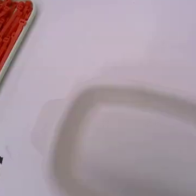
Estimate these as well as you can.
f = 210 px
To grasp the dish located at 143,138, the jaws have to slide right.
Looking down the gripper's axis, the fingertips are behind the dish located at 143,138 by 133 millimeters.
